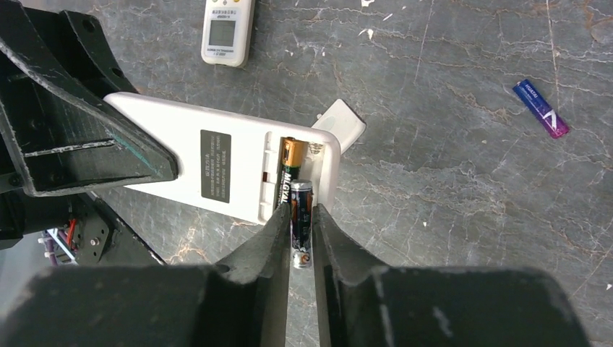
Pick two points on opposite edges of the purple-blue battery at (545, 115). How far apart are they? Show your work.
Physical size ≈ 4.3 cm
Edges: (518, 83), (563, 135)
Apparent size = √((563 - 518)² + (135 - 83)²) = 69 px
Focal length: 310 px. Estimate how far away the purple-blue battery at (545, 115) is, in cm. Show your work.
Distance = focal length × physical size / apparent size = 310 × 4.3 / 69 = 19.3 cm
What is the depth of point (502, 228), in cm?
22.6
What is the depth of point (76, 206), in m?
0.433
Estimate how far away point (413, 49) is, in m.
0.240
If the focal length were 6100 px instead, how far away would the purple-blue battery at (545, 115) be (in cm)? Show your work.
Distance = focal length × physical size / apparent size = 6100 × 4.3 / 69 = 380.1 cm
